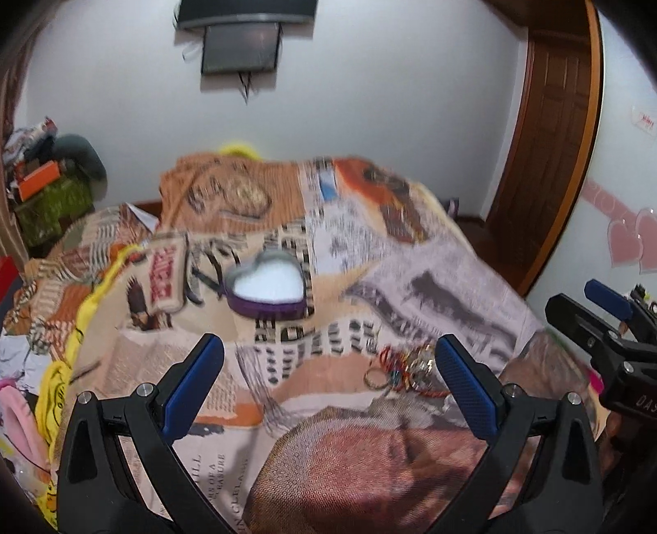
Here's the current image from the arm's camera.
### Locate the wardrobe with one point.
not in frame

